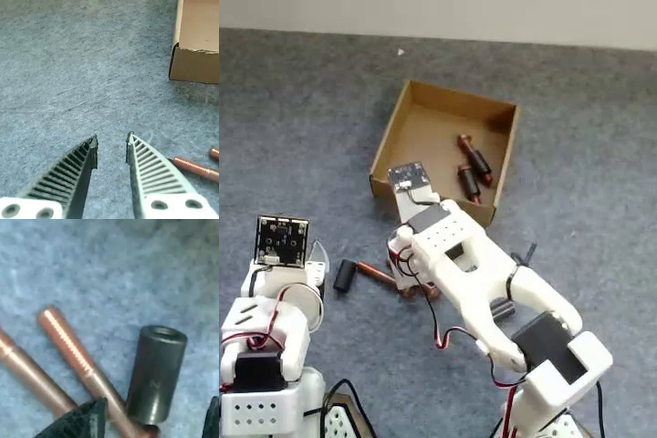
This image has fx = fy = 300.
Operator: Does the loose black sleeve seen at 156,373 sit beyond the 75 millimeters mark from the camera?
Robot: Yes.
Operator: For this image, determine the depth of the spot at 114,333. Report lengths in mm. No need to be exact.
Robot: 120 millimeters.
Operator: the depth at the spot at 123,426 (mm)? No need to be exact.
Robot: 122 millimeters.
Operator: how far apart the spot at 123,426 and the loose black sleeve seen at 156,373
Report lengths in mm. No need to be exact.
Robot: 30 millimeters.
